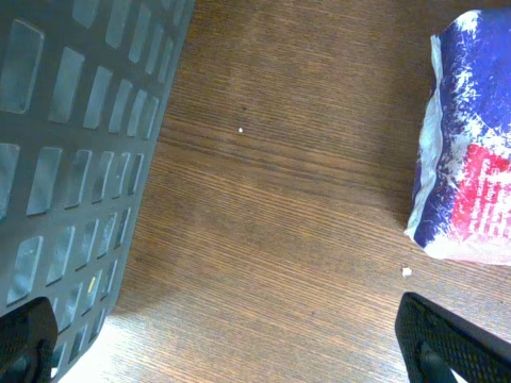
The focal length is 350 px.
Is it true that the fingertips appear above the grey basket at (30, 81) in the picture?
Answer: No.
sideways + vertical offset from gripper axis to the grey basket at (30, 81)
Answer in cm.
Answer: Left by 6cm, then up by 6cm.
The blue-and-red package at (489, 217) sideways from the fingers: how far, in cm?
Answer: Right by 13cm.
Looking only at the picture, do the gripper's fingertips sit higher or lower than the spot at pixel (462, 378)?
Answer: Higher.
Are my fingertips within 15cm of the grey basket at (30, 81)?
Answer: Yes.
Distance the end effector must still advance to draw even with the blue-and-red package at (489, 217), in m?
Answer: 0.08m.
